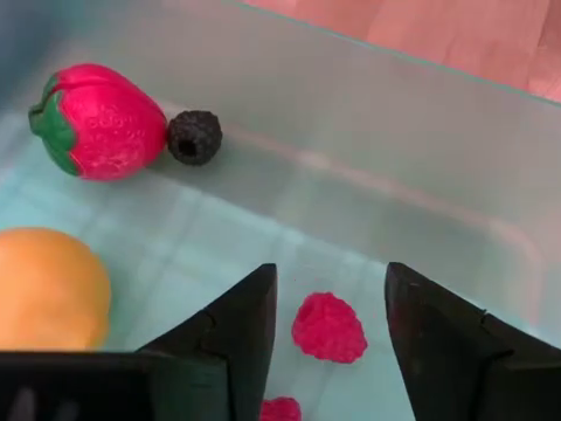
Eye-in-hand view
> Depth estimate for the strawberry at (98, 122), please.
14.0 cm
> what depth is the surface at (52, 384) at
3.7 cm
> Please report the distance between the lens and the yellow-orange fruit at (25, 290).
11.4 cm
